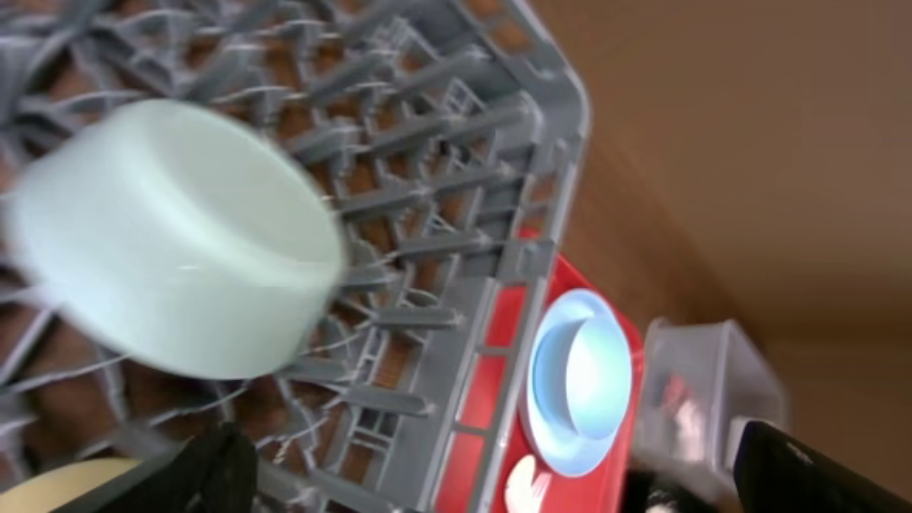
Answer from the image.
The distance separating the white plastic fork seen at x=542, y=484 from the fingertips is 40.6 cm.
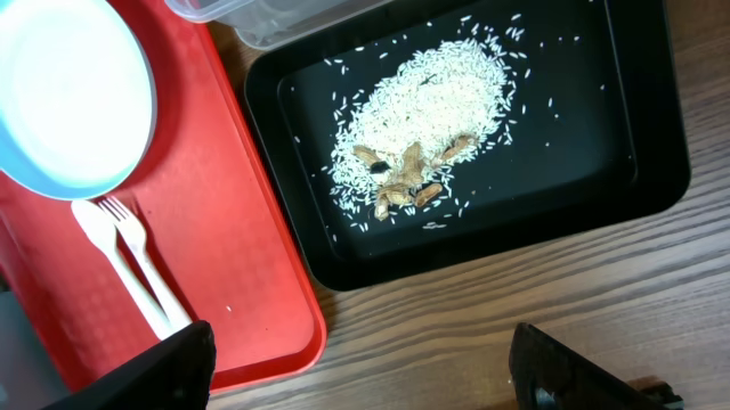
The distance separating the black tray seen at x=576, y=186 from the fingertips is 25.7 cm.
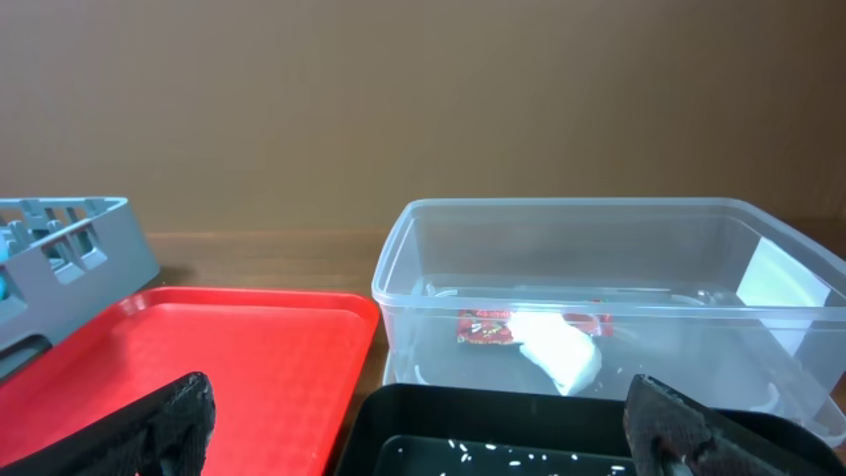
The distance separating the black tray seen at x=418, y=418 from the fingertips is 22.5 cm.
